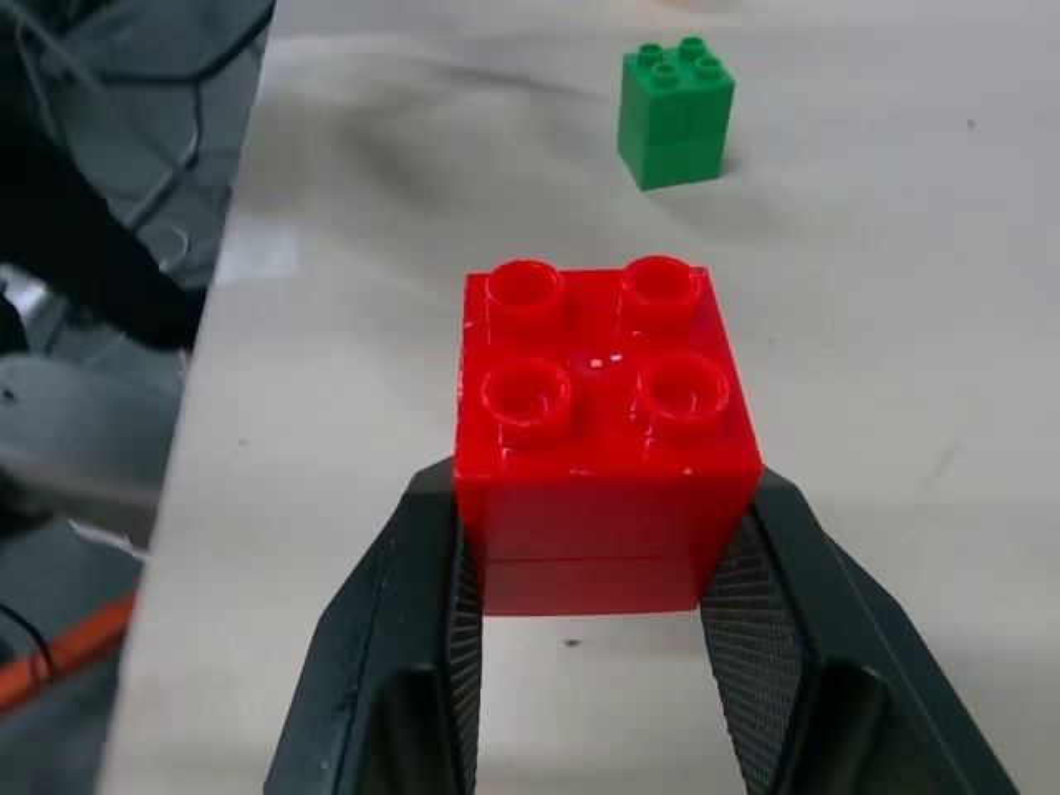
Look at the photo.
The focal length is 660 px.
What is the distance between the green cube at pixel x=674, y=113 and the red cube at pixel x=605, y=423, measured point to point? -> 7.3 in.
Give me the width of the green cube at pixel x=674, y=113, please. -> 1.5 in.
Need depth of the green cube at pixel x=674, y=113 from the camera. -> 8.7 in.
